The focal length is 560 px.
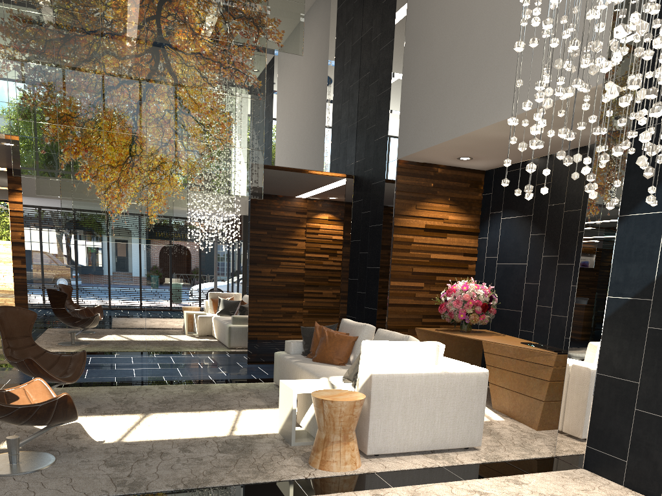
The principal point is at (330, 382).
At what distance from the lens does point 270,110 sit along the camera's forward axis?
758cm

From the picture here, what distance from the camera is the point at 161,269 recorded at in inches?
295

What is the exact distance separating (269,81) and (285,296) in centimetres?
435

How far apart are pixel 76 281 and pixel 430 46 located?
5.09 meters

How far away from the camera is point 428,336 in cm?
717

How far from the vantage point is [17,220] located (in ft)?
30.5

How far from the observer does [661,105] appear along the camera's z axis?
2.14m

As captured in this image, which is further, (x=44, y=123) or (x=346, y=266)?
(x=346, y=266)

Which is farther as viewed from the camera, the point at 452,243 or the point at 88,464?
the point at 452,243

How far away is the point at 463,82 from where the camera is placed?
5576 millimetres

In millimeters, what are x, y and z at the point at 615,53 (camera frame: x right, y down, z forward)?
(986, -1139, 1931)

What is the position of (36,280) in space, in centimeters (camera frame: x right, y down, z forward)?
(-369, -127, 699)

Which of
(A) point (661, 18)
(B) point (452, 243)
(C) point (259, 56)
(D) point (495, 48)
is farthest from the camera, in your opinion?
(B) point (452, 243)

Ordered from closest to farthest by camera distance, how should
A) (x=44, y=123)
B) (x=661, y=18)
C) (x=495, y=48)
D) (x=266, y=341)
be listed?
(x=661, y=18), (x=495, y=48), (x=44, y=123), (x=266, y=341)

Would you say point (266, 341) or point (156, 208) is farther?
point (266, 341)

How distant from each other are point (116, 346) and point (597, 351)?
5905 millimetres

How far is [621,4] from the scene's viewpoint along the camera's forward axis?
3.83 metres

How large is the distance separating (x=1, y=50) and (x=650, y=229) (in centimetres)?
627

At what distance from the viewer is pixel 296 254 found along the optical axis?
11.1 metres

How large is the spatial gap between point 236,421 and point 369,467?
5.12 ft

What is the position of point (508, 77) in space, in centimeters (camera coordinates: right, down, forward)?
(157, -269, 494)

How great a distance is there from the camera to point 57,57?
585 cm

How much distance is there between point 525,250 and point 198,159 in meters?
4.02
